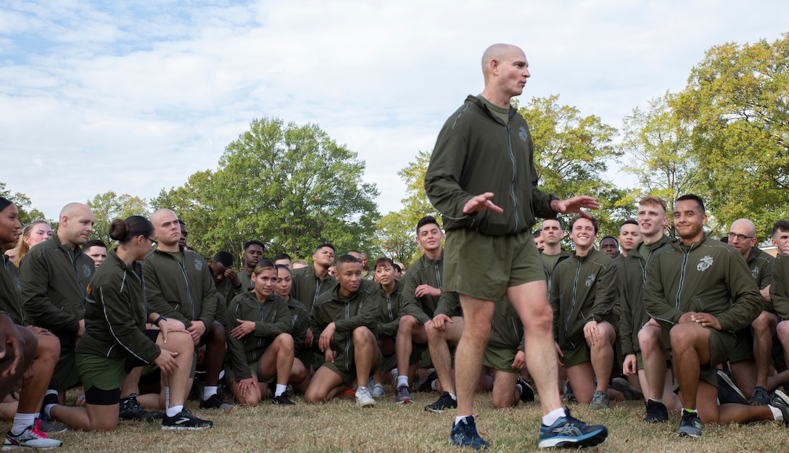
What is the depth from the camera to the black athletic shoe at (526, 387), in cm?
764.1
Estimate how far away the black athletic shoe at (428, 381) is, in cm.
875.0
